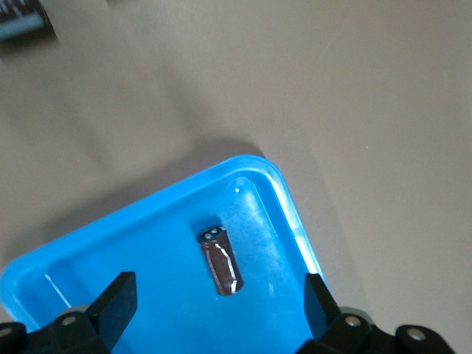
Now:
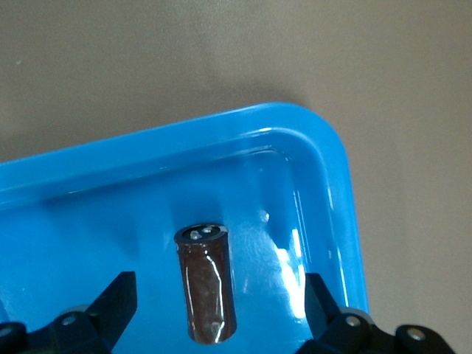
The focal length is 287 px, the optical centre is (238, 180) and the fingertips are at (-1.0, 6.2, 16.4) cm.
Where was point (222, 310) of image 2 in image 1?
[233, 274]
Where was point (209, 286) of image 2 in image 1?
[223, 262]
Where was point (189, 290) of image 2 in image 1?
[212, 267]
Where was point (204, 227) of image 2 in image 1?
[212, 229]
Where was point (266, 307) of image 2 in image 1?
[259, 267]
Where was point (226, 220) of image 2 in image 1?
[223, 222]
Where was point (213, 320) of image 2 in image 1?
[229, 281]
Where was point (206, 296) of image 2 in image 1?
[222, 268]
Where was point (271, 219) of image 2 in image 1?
[250, 216]
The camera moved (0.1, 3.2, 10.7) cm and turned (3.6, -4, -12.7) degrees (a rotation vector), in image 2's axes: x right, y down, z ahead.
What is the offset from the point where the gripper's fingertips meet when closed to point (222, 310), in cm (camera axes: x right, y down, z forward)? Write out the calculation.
Match in image 1: (233, 274)
Lens distortion: small, but there's too little parallax to triangulate reliably
Depth ≈ 15.4 cm
Right of the camera = (x − centre x) × depth / focal length = (222 − 238) × 15.4 / 287 = -0.9 cm
Down from the camera = (y − centre y) × depth / focal length = (310 − 180) × 15.4 / 287 = 7.0 cm
From the fingertips = (right, down, depth) − fingertips = (-0.9, 7.0, 15.4) − (-1.0, 6.2, 16.4) = (0.1, 0.8, -1.0) cm
Would the fingertips close on that exact spot? yes
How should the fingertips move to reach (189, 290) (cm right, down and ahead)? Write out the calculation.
Match in image 1: (212, 267)
Lens distortion: small
With the camera's turn undone = (212, 267) rotated by (-3.6, 4, 12.7) degrees = (211, 281)
Parallax in x = 211 − 189 = 22 px
Pixels from centre = 211 − 238 = -27 px
Depth = (focal length × move right − pixels from centre × move ahead) / parallax = (287 × 0.1 − (-27) × 10.7) / 22 = (28.7 − (-288.9)) / 22 = 317.6 / 22 = 14.4 cm
Right of the camera = (x − centre x) × depth / focal length = (189 − 238) × 14.4 / 287 = -2.5 cm
Down from the camera = (y − centre y) × depth / focal length = (290 − 180) × 14.4 / 287 = 5.5 cm
From the fingertips = (right, down, depth) − fingertips = (-2.5, 5.5, 14.4) − (-1.0, 6.2, 16.4) = (-1.5, -0.7, -2.0) cm
Would the fingertips close on that exact spot? yes
